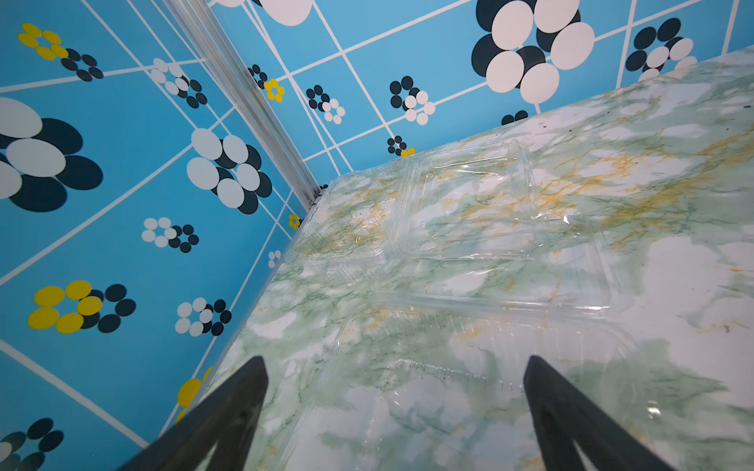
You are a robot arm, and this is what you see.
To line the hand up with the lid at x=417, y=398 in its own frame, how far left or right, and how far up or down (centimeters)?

Go 2.1 centimeters to the right and 10.9 centimeters down.

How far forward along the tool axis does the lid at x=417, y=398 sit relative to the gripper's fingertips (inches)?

Roughly 2.2 inches.

